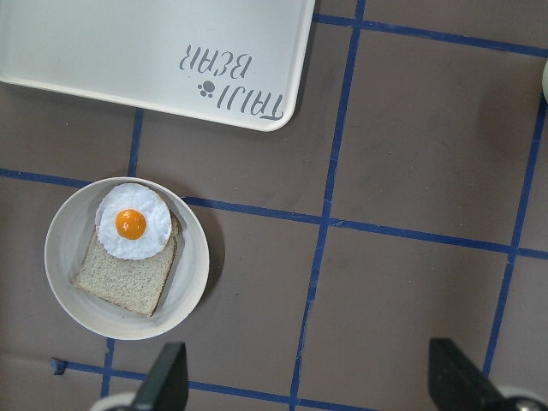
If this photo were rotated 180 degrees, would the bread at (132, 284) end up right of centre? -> yes
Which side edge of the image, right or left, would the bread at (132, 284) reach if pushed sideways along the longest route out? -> right
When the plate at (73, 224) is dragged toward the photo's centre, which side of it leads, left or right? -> right
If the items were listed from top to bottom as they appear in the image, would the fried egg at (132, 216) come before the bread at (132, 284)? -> yes
